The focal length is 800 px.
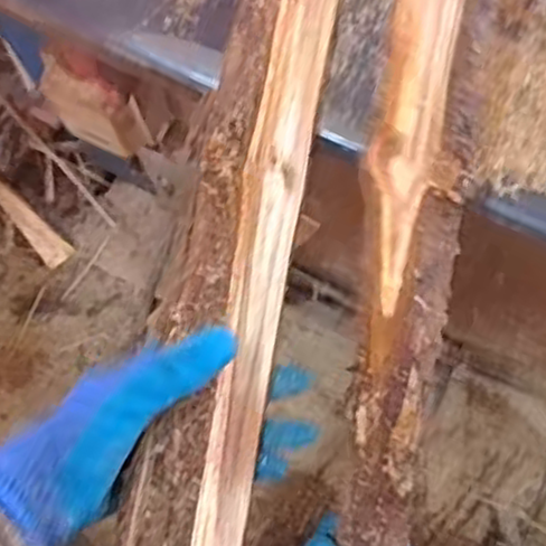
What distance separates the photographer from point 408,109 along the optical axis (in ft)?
1.411

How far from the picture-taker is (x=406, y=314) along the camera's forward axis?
1.423 ft

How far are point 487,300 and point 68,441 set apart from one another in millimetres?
667

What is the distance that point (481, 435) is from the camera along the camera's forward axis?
1.271 m

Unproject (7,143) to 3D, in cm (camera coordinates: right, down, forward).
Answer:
(-43.0, -21.0, 132.8)

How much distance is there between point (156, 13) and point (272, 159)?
0.151 m

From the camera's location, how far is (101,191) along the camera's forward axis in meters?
1.352

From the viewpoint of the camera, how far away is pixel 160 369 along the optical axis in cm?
42.9

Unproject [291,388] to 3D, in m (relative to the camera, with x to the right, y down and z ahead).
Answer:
(0.012, 0.073, 0.505)

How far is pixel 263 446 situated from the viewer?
487mm

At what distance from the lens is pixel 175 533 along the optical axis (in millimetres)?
438

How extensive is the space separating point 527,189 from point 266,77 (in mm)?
183

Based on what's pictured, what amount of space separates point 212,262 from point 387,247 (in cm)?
9.9

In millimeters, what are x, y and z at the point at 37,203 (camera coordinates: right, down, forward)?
(-387, -115, 1349)

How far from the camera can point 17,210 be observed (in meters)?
1.325

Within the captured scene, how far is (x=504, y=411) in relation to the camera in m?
1.264

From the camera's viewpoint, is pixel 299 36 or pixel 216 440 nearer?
pixel 216 440

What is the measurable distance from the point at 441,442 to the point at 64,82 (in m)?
0.844

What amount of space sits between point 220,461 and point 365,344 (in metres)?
0.104
